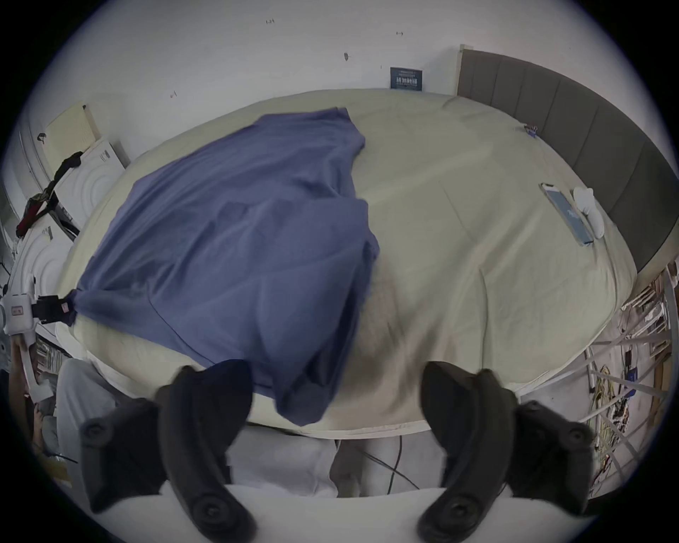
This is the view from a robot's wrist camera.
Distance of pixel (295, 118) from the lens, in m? Close to 0.325 metres.
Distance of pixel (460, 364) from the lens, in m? Close to 0.118 metres.
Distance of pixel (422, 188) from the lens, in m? Close to 0.215 metres.
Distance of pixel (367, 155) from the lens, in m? Close to 0.260 metres.
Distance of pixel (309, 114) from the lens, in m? Close to 0.324 metres.
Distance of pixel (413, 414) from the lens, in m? Close to 0.109 metres.
